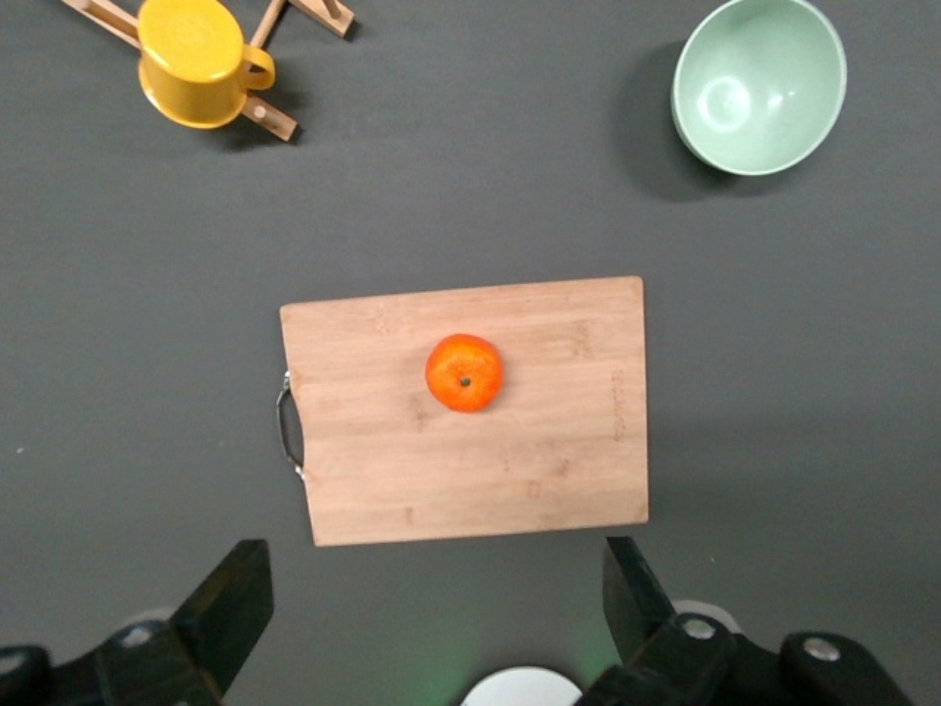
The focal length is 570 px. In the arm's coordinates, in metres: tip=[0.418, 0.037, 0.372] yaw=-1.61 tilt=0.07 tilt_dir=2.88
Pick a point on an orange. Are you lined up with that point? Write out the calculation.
Orange: pixel (465, 366)
Spot straight below the gripper: (468, 375)
Offset right in the picture ≈ -0.002 m
Offset up in the picture ≈ 0.007 m
Picture right, in the arm's axes = (cos(yaw), sin(yaw)) = (cos(-1.61), sin(-1.61)) = (-0.039, -0.999)
Picture up, in the arm's axes = (-sin(yaw), cos(yaw)) = (0.999, -0.039)
Move = offset right · picture right + offset up · picture up = -0.002 · (-0.039, -0.999) + 0.007 · (0.999, -0.039) = (0.007, 0.002) m
Target = tip + move = (0.418, 0.037) + (0.007, 0.002) = (0.425, 0.039) m
Distance to move = √(0.007² + 0.002²) = 0.007 m
Lined up (within 0.02 m)? 0.007 < 0.02, so yes
